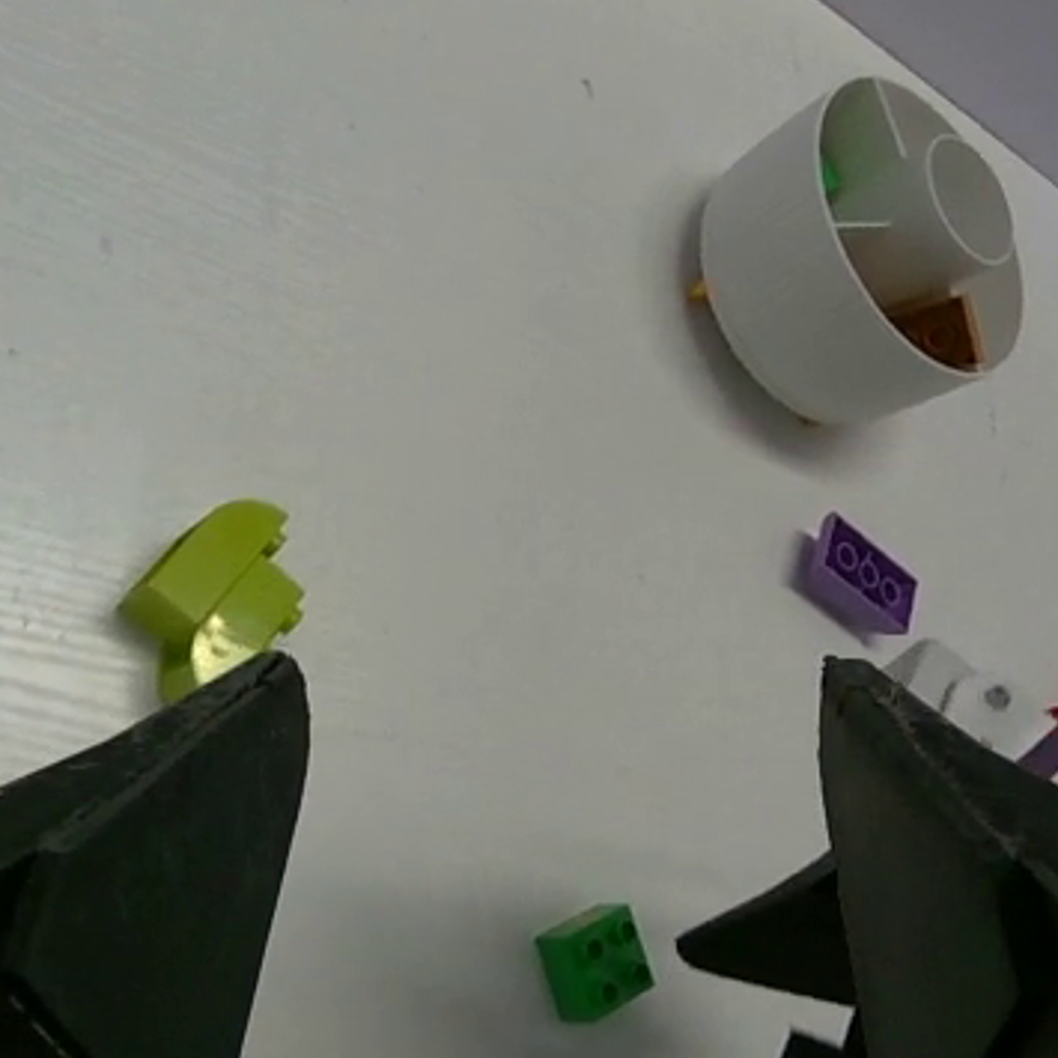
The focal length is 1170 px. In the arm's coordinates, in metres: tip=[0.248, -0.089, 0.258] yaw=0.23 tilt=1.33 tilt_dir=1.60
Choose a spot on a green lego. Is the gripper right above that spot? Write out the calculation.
Green lego: at (594, 955)
Where the gripper would land: (33, 858)
Error right in the picture ≈ 0.185 m
Error up in the picture ≈ -0.021 m
Picture right, in the arm's axes = (cos(yaw), sin(yaw)) = (cos(0.23), sin(0.23)) = (0.974, 0.228)
Picture up, in the arm's axes = (-sin(yaw), cos(yaw)) = (-0.228, 0.974)
Move = error right × picture right + error up × picture up = 0.185 × (0.974, 0.228) + (-0.021) × (-0.228, 0.974) = (0.185, 0.022) m
Goal = tip + move = (0.248, -0.089) + (0.185, 0.022) = (0.433, -0.067) m
Length of the move = √(0.185² + 0.022²) = 0.186 m
Lined up (within 0.02 m)? 0.186 ≥ 0.02, so no
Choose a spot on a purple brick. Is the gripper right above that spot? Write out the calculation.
Purple brick: at (850, 576)
Where the gripper would land: (33, 858)
Error right in the picture ≈ 0.330 m
Error up in the picture ≈ 0.152 m
Picture right, in the arm's axes = (cos(yaw), sin(yaw)) = (cos(0.23), sin(0.23)) = (0.974, 0.228)
Picture up, in the arm's axes = (-sin(yaw), cos(yaw)) = (-0.228, 0.974)
Move = error right × picture right + error up × picture up = 0.330 × (0.974, 0.228) + 0.152 × (-0.228, 0.974) = (0.287, 0.223) m
Goal = tip + move = (0.248, -0.089) + (0.287, 0.223) = (0.535, 0.134) m
Length of the move = √(0.287² + 0.223²) = 0.363 m
Lined up (within 0.02 m)? 0.363 ≥ 0.02, so no
